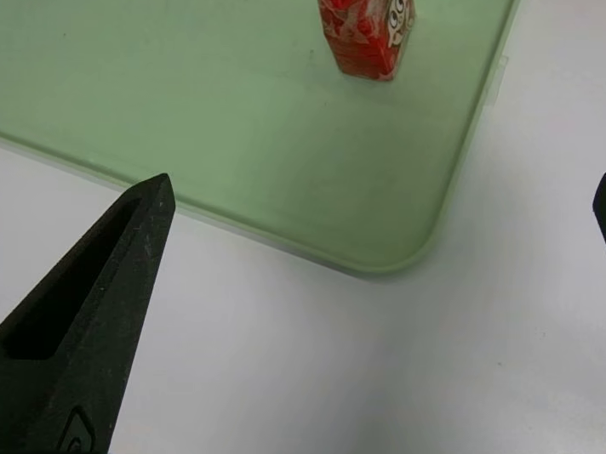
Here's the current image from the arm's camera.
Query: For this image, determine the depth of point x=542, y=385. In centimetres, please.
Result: 25.6
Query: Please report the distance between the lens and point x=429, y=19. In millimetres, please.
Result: 313
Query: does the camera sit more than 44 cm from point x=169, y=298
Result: no
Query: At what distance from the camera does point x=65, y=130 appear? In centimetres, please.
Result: 37.2
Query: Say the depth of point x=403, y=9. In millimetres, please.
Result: 287
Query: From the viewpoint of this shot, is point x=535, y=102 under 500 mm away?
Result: yes
